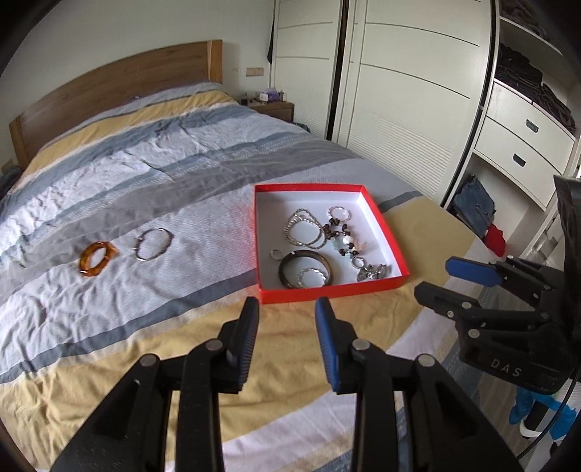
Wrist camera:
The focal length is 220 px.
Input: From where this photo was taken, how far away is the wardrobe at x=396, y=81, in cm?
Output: Roughly 84.9 cm.
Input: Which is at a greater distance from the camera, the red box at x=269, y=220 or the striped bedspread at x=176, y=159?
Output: The striped bedspread.
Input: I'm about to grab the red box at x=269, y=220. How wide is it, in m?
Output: Roughly 0.217 m.
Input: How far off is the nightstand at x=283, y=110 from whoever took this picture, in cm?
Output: Roughly 158.1 cm.
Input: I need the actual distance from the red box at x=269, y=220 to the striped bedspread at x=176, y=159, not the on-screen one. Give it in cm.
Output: Roughly 38.9 cm.
